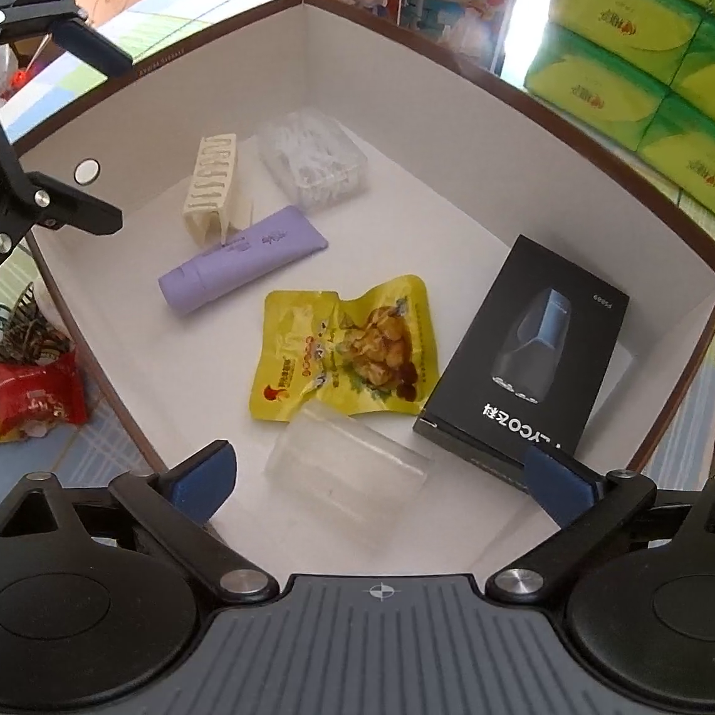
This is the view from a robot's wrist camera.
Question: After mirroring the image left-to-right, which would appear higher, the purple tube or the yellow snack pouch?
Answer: The purple tube.

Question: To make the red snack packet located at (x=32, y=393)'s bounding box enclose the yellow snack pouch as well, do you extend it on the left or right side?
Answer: Right.

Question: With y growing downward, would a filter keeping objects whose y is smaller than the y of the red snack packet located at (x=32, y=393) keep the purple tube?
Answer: Yes.

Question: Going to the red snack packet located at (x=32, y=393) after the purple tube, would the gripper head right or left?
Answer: Left.

